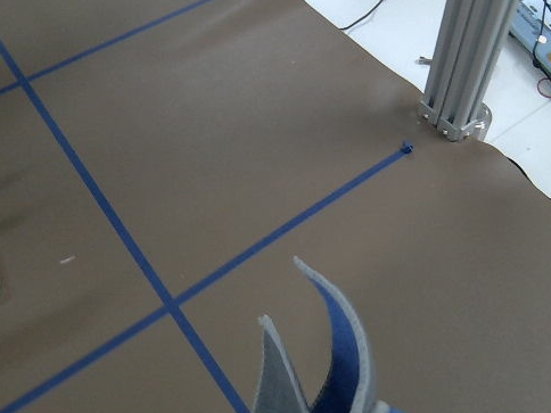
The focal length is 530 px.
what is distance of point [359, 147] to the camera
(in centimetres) I'd estimate 63.1 cm.
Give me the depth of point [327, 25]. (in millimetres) Estimated at 762 mm.
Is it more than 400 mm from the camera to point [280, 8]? yes
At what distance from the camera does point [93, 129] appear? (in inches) 26.4 in from the camera.
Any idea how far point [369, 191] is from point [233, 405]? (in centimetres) They're about 27.2 cm apart.
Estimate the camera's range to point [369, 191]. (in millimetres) Maybe 594 mm.
